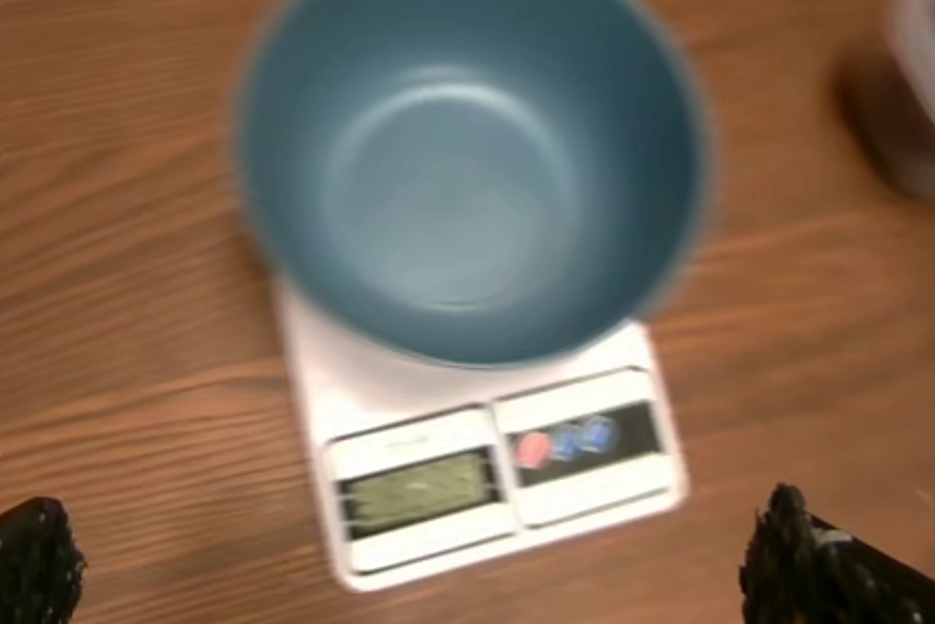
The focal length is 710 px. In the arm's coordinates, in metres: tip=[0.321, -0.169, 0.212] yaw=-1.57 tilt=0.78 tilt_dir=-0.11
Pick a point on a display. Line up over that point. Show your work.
Display: at (414, 493)
Where the gripper would land: (364, 528)
Gap right in the image ≈ 0.021 m
Gap up in the image ≈ 0.014 m
Image right, in the arm's axes = (cos(yaw), sin(yaw)) = (cos(-1.57), sin(-1.57)) = (0.001, -1.000)
Image up, in the arm's axes = (-sin(yaw), cos(yaw)) = (1.000, 0.001)
Move = gap right × image right + gap up × image up = 0.021 × (0.001, -1.000) + 0.014 × (1.000, 0.001) = (0.014, -0.021) m
New position = tip + move = (0.321, -0.169) + (0.014, -0.021) = (0.335, -0.190) m
Length of the move = √(0.014² + (-0.021)²) = 0.025 m
Lined up before moving (within 0.02 m)? 0.025 ≥ 0.02, so no
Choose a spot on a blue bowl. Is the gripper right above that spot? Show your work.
Blue bowl: at (474, 130)
Where the gripper would land: (364, 528)
Gap right in the image ≈ 0.042 m
Gap up in the image ≈ 0.171 m
Image right, in the arm's axes = (cos(yaw), sin(yaw)) = (cos(-1.57), sin(-1.57)) = (0.001, -1.000)
Image up, in the arm's axes = (-sin(yaw), cos(yaw)) = (1.000, 0.001)
Move = gap right × image right + gap up × image up = 0.042 × (0.001, -1.000) + 0.171 × (1.000, 0.001) = (0.171, -0.042) m
New position = tip + move = (0.321, -0.169) + (0.171, -0.042) = (0.492, -0.211) m
Length of the move = √(0.171² + (-0.042)²) = 0.176 m
Lined up (within 0.02 m)? 0.176 ≥ 0.02, so no
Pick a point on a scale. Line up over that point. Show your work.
Scale: at (478, 463)
Where the gripper would land: (364, 528)
Gap right in the image ≈ 0.047 m
Gap up in the image ≈ 0.027 m
Image right, in the arm's axes = (cos(yaw), sin(yaw)) = (cos(-1.57), sin(-1.57)) = (0.001, -1.000)
Image up, in the arm's axes = (-sin(yaw), cos(yaw)) = (1.000, 0.001)
Move = gap right × image right + gap up × image up = 0.047 × (0.001, -1.000) + 0.027 × (1.000, 0.001) = (0.027, -0.047) m
New position = tip + move = (0.321, -0.169) + (0.027, -0.047) = (0.348, -0.216) m
Length of the move = √(0.027² + (-0.047)²) = 0.054 m
Lined up before moving (within 0.02 m)? 0.054 ≥ 0.02, so no
